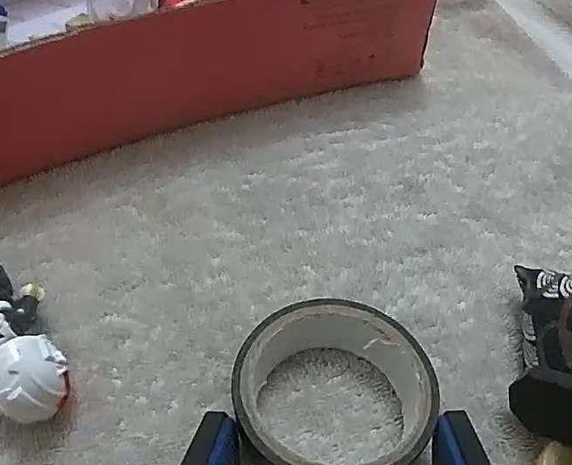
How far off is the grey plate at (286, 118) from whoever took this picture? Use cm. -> I don't see the grey plate anywhere in the frame.
